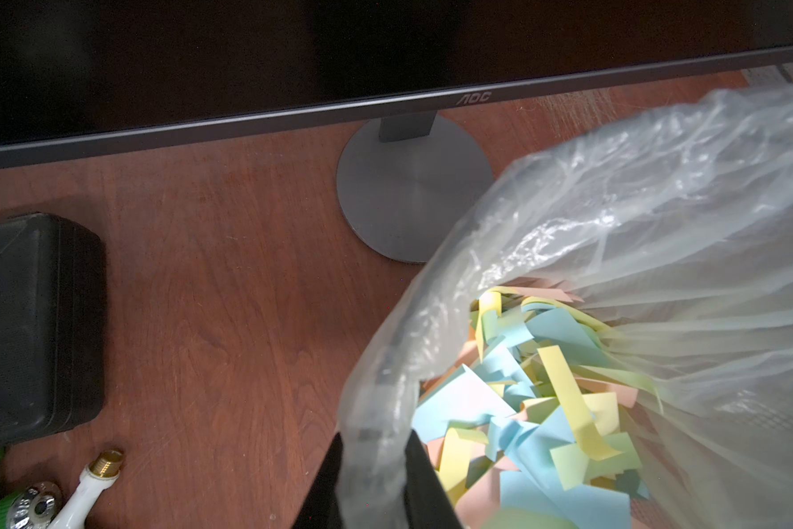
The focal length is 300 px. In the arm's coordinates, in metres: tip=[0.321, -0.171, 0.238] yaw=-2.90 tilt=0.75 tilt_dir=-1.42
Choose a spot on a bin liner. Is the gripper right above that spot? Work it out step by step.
Bin liner: at (603, 203)
Going straight down, the gripper lands at: (378, 435)
Offset right in the picture: about 0.079 m
Offset up in the picture: about 0.070 m
Picture right, in the arm's axes = (cos(yaw), sin(yaw)) = (cos(-2.90), sin(-2.90)) = (-0.971, -0.239)
Picture up, in the arm's axes = (-sin(yaw), cos(yaw)) = (0.239, -0.971)
Move = offset right * picture right + offset up * picture up = 0.079 * (-0.971, -0.239) + 0.070 * (0.239, -0.971) = (-0.060, -0.087) m
Goal = tip + move = (0.321, -0.171) + (-0.060, -0.087) = (0.261, -0.258) m
Length of the move = sqrt((-0.060)^2 + (-0.087)^2) = 0.106 m
Lined up (within 0.02 m)? 0.106 >= 0.02, so no
